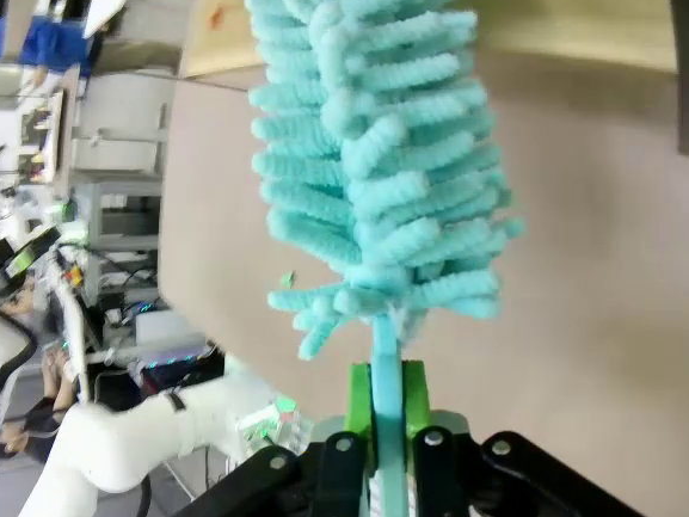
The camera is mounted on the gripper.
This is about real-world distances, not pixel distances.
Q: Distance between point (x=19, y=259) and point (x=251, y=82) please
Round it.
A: About 17 inches.
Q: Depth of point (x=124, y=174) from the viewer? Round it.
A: About 92 inches.
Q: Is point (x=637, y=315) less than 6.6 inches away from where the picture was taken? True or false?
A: False.
